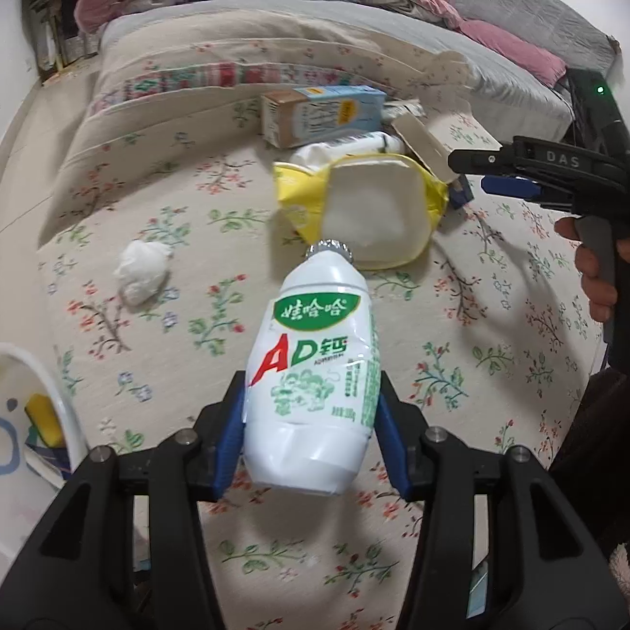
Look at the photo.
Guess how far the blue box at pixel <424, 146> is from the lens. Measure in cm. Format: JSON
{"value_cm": 22.1}
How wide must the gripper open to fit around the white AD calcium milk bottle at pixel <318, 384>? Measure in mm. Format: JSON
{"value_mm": 52}
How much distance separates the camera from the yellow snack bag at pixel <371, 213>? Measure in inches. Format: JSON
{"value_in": 6.7}
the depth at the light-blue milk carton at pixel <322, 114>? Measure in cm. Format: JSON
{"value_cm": 22.4}
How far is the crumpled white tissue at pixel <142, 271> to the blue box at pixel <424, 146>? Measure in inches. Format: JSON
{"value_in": 9.5}
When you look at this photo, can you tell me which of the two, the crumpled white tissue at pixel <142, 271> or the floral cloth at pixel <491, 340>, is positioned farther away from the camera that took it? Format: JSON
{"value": "floral cloth"}
